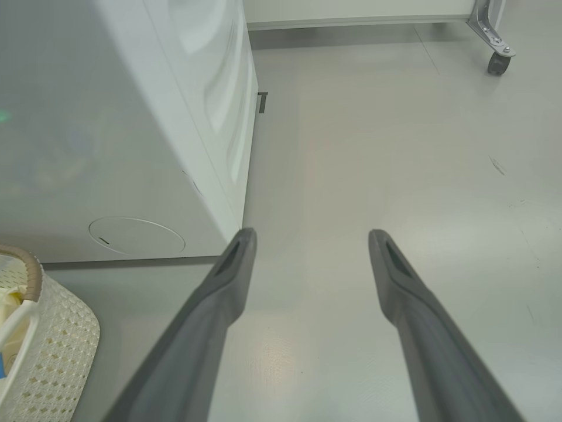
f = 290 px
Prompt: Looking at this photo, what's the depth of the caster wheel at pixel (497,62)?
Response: Somewhere near 62 cm.

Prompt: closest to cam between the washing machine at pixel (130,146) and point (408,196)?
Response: Going with the washing machine at pixel (130,146).

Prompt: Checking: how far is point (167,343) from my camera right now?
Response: Depth: 6 cm.

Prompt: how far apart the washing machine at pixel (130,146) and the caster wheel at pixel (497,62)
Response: That's roughly 78 cm.

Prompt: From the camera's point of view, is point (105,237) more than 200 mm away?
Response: Yes.

